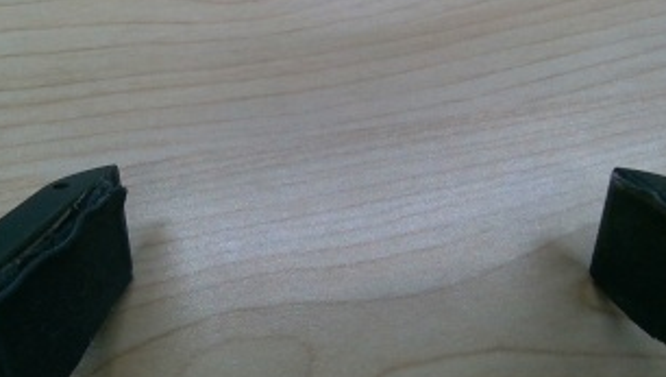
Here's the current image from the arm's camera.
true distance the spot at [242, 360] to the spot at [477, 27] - 127 mm.
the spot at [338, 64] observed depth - 152 mm.
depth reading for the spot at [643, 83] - 153 mm.
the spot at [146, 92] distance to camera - 146 mm.
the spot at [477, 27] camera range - 159 mm.
